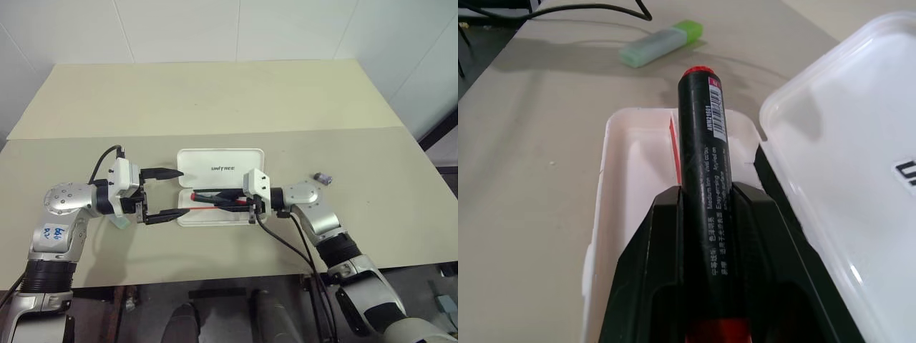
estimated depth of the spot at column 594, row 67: 243 millimetres.
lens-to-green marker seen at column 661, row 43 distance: 259 millimetres.
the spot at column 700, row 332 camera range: 68 millimetres.
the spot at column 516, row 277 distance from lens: 115 millimetres.
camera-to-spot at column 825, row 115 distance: 139 millimetres.
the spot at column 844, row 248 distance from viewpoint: 104 millimetres.
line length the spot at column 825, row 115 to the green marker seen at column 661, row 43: 175 millimetres.
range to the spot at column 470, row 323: 103 millimetres.
